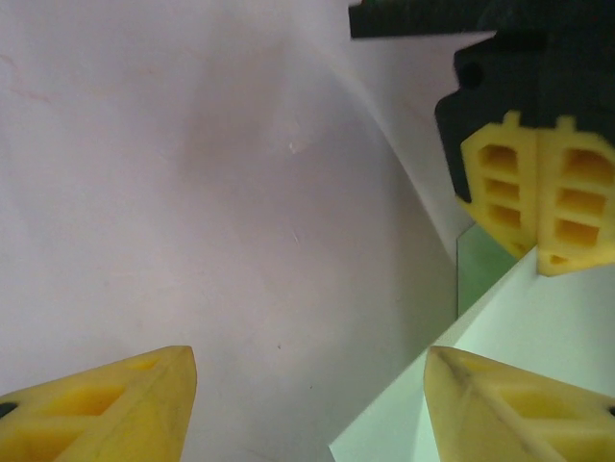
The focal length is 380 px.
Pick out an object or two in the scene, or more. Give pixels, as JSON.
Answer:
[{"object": "paper", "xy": [509, 318]}]

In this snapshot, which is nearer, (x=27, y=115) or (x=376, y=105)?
(x=27, y=115)

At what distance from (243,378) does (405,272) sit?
0.237 ft

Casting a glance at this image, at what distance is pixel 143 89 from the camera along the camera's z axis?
0.139 meters

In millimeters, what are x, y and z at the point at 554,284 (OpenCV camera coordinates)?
(108, 23, 162)

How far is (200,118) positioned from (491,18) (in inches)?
4.03

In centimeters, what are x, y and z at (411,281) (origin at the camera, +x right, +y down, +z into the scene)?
(4.1, 2.0, 14.7)

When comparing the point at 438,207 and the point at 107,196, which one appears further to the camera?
the point at 438,207

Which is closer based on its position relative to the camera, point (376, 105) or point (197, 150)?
point (197, 150)

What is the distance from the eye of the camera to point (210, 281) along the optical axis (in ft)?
0.408

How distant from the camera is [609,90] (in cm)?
6.8

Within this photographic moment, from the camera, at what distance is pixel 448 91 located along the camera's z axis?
0.617ft

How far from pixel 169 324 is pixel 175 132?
0.225ft

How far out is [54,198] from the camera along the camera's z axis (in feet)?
0.387

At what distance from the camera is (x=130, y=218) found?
0.123m

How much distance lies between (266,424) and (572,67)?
0.389 feet

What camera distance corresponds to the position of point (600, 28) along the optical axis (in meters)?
0.064

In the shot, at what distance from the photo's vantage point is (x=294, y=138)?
5.99 inches
